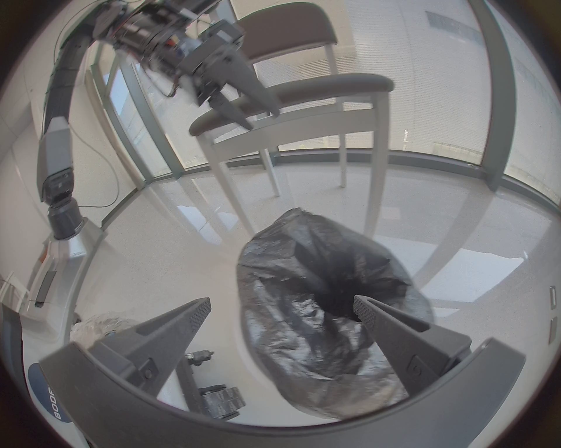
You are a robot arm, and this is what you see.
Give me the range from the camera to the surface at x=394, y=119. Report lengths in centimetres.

60.4 centimetres

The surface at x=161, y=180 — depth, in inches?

78.6 inches

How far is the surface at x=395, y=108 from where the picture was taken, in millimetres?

563 millimetres

